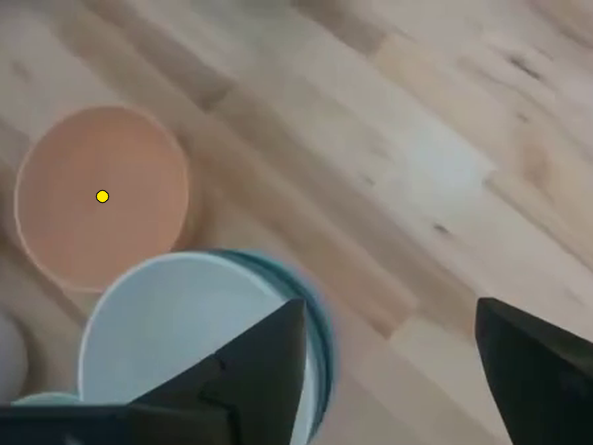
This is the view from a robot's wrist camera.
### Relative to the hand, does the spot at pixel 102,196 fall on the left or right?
left

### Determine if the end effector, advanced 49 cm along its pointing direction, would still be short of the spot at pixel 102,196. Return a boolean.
false

